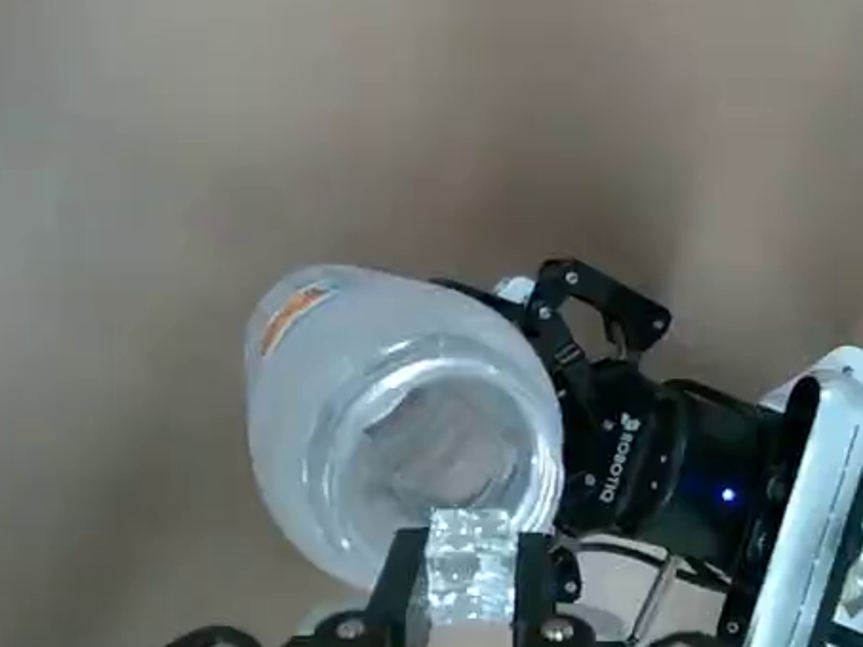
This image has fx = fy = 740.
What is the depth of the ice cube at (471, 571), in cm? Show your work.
Physical size ≈ 2.2 cm
Opposite edges: (471, 510), (471, 623)
Size in the image = 623 - 510 = 113 px
Distance from the camera = focal length × physical size / size in the image = 740 × 2.2 / 113 = 14.4 cm
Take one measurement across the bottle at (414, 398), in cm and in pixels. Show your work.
Physical size ≈ 8.4 cm
Opposite edges: (251, 458), (536, 355)
Size in the image = √((536 - 251)² + (458 - 355)²) = 303 px
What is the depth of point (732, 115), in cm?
46.6
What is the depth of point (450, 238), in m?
0.412
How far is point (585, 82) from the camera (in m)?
0.430
